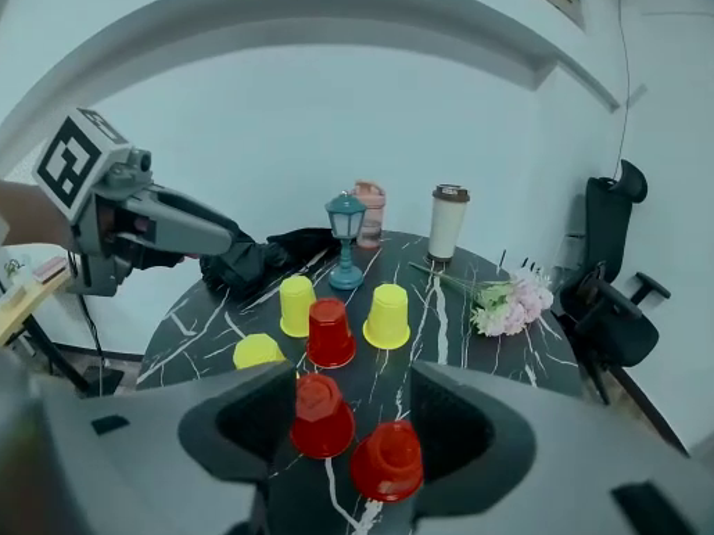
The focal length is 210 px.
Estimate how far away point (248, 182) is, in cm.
61.1
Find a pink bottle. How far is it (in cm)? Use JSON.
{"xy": [370, 194], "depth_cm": 53.3}
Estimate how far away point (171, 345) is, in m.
0.277
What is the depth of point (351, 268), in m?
0.440
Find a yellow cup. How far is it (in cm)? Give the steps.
Location: (386, 330)
Edge pixels: (386, 284), (386, 348)
Size in pixels = 348 - 284 = 64 px
True size ≈ 9.5 cm
Depth = focal length · true size / size in pixels = 210 · 9.5 / 64 = 31.2 cm
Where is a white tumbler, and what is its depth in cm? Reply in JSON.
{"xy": [451, 198], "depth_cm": 43.7}
